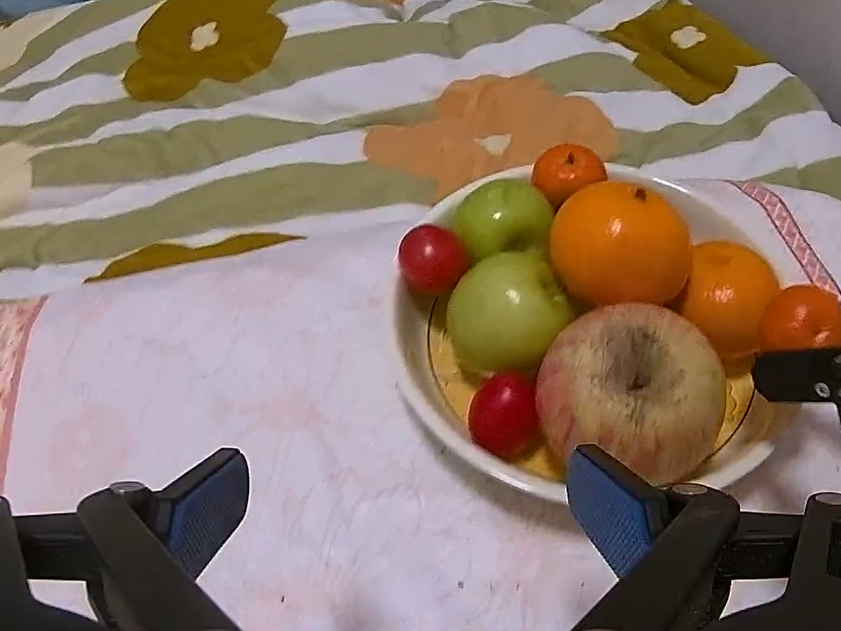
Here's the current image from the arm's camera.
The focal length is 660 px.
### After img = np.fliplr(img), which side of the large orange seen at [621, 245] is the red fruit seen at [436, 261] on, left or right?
right

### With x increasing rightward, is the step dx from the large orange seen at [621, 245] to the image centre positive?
no

